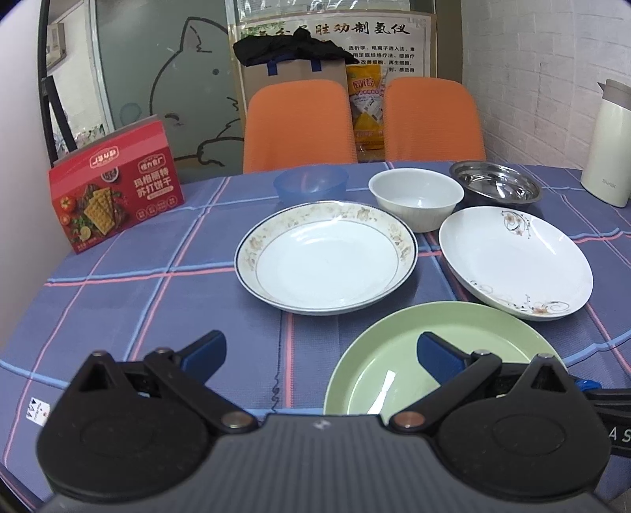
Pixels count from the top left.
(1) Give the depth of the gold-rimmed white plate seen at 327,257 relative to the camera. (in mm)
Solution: The gold-rimmed white plate seen at 327,257 sits about 299 millimetres away.
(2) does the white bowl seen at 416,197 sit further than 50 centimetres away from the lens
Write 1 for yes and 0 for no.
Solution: 0
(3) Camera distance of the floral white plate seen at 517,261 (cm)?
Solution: Roughly 27.0 centimetres from the viewpoint.
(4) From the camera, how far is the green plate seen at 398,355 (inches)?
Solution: Roughly 8.0 inches.
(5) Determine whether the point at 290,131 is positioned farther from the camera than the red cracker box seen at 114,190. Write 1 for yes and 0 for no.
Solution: 1
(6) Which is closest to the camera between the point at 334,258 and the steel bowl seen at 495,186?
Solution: The closer one is the point at 334,258.
